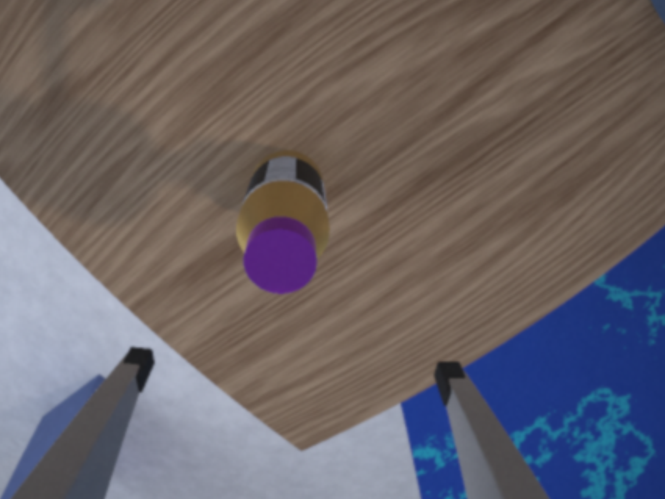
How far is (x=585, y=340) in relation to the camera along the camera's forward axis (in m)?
0.596

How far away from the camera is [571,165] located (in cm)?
26.7

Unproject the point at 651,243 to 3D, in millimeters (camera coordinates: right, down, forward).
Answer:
(555, -11, 622)

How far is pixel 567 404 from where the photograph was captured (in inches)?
21.32

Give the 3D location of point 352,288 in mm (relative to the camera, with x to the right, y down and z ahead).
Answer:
(14, 27, 300)

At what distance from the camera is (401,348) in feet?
1.075

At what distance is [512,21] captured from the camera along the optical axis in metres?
0.223

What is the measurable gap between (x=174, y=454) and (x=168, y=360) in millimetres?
506

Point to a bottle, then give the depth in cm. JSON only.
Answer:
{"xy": [283, 222], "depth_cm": 17.6}

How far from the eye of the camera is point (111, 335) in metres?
1.193

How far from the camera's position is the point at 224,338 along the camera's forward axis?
314mm

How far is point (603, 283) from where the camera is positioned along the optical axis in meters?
0.645
